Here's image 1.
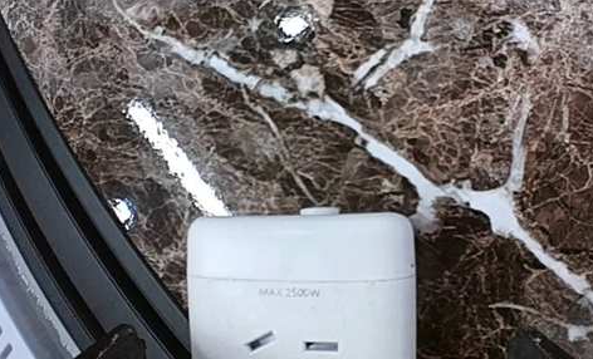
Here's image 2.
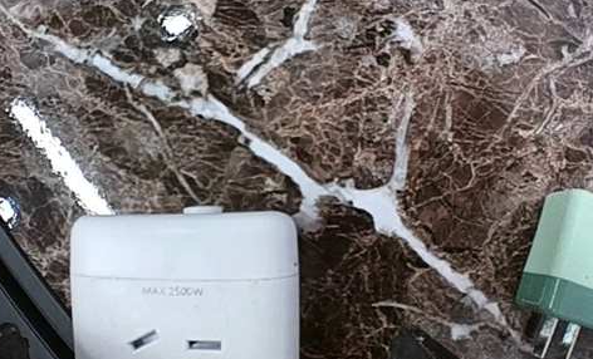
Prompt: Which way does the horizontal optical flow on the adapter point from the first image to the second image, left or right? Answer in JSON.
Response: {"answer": "left"}

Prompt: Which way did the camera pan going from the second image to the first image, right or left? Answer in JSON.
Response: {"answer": "left"}

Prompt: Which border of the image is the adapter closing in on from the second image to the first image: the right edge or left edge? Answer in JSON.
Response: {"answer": "right edge"}

